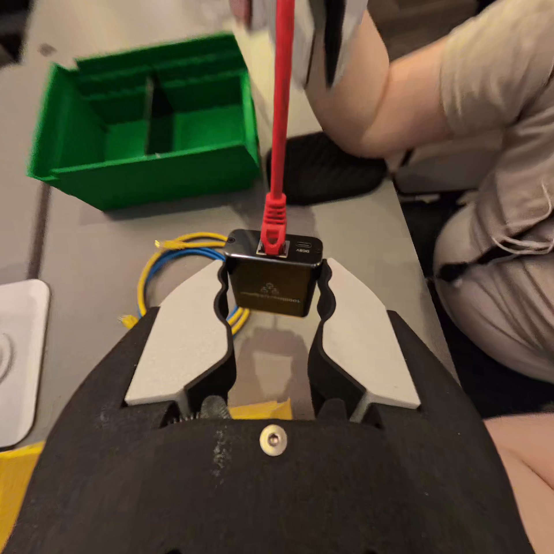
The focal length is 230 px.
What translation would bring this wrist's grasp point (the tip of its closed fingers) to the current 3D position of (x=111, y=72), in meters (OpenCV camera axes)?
(-0.263, -0.319, 0.228)

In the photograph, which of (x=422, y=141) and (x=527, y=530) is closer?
(x=527, y=530)

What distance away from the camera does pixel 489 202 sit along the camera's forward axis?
33.0cm

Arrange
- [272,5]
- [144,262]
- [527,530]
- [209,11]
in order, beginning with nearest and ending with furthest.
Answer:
[272,5], [527,530], [144,262], [209,11]

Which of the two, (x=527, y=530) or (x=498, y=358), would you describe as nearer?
(x=527, y=530)

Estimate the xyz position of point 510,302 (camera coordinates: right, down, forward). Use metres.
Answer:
(0.316, 0.035, 0.314)

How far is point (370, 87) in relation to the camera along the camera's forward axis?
11.07 inches

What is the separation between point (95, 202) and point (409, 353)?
0.466m

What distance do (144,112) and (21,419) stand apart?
51.5 centimetres

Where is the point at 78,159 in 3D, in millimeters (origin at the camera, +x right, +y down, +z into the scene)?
(-315, -185, 368)

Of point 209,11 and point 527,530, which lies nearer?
point 527,530

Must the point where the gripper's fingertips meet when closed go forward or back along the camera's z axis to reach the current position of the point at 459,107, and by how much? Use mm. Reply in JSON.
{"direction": "forward", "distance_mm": 116}

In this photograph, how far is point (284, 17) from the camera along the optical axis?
6.9 centimetres

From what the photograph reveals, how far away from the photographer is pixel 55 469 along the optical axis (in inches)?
1.87

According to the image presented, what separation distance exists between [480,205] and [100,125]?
65.2cm

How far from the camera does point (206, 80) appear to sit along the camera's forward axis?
392 millimetres

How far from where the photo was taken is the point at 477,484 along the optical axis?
47 mm

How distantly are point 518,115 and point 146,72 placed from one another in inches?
20.14

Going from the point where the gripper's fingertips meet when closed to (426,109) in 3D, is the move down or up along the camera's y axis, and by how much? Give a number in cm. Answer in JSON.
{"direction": "up", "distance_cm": 19.1}

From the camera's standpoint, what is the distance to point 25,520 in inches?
1.63

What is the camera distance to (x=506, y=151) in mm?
288

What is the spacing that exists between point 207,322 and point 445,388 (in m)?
0.075

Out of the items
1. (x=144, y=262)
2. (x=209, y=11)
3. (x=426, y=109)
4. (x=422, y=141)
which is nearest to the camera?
(x=426, y=109)

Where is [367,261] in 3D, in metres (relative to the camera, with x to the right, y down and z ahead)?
(0.131, -0.023, 0.336)

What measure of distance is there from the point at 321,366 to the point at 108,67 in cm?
54.0

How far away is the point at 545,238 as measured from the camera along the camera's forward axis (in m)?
0.259

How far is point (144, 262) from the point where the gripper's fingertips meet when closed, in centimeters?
30.0
